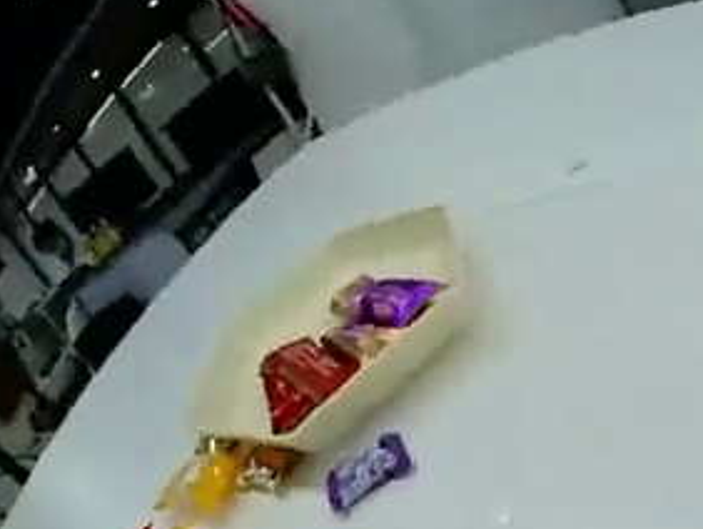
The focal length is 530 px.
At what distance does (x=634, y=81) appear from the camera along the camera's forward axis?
0.474 m

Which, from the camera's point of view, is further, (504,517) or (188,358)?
(188,358)

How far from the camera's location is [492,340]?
264 millimetres

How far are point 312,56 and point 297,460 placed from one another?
258.8cm

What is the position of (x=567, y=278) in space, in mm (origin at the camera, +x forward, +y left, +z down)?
(271, -117, 6)

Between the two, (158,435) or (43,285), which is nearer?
(158,435)

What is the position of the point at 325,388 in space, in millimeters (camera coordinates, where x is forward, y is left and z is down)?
(273, 15, 64)

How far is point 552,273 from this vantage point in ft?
0.925

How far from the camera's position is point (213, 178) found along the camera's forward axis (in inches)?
95.86

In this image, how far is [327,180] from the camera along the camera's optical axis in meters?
0.781

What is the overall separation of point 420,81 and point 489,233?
7.513 feet

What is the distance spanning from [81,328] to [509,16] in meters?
2.827

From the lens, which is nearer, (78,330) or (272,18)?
(272,18)

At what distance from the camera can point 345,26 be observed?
2425 mm

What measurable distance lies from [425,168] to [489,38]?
220.5 centimetres

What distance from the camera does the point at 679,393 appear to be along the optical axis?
170 millimetres

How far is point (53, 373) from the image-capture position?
3908 millimetres

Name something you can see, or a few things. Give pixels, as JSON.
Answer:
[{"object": "cream tray", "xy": [310, 340]}]
